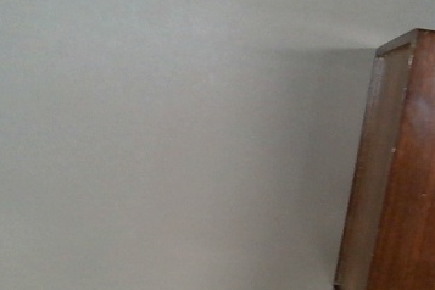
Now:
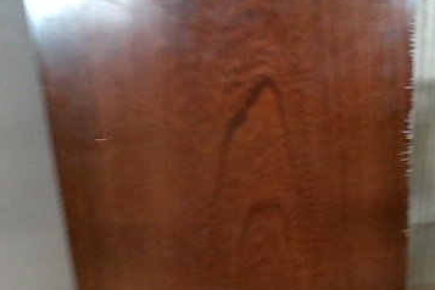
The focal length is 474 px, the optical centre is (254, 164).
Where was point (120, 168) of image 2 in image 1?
[431, 218]
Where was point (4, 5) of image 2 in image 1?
[276, 62]
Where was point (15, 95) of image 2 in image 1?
[261, 133]
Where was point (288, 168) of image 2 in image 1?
out of view
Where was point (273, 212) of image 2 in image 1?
out of view
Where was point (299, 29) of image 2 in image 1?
out of view
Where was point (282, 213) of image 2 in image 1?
out of view
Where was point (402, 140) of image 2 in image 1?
out of view
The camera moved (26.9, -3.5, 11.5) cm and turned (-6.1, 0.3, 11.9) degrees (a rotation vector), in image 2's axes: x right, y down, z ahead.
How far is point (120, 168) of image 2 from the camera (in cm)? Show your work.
Same point in image 1: (431, 218)
Lens distortion: small
With the camera's turn undone = (431, 218) rotated by (6.1, -0.3, -11.9) degrees = (430, 130)
Disparity in x = 430 - 120 = 310 px
Pixels from centre = 430 - 254 = 176 px
Depth = (focal length · move right - pixels from centre · move ahead) / disparity = (474 · 26.9 - 176 · 11.5) / 310 = (12750.6 - 2024) / 310 = 10726.6 / 310 = 34.6 cm
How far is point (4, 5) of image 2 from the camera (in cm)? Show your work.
Same point in image 1: (276, 62)
Lens distortion: small
With the camera's turn undone = (276, 62) rotated by (6.1, -0.3, -11.9) degrees = (247, 6)
Disparity in x = 247 - 4 = 243 px
Pixels from centre = 247 - 254 = -7 px
Depth = (focal length · move right - pixels from centre · move ahead) / disparity = (474 · 26.9 - (-7) · 11.5) / 243 = (12750.6 - (-80.5)) / 243 = 12831.1 / 243 = 52.8 cm
